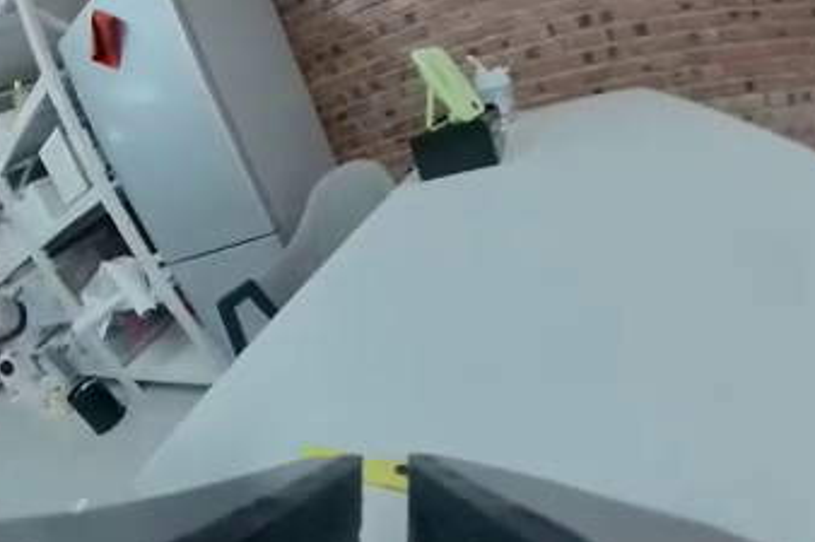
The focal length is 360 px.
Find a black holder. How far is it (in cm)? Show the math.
Position in the image: (454, 150)
Opposite edges: (412, 157), (492, 139)
Apparent size = sqrt((492 - 412)^2 + (157 - 139)^2) = 82 px
Real size: about 13.9 cm
Distance from the camera = focal length * real size / apparent size = 360 * 13.9 / 82 = 61.0 cm
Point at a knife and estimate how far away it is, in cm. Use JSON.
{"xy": [382, 473], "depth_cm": 17.0}
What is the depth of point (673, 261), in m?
0.230
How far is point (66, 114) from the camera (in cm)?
89.3
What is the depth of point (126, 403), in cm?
180.5
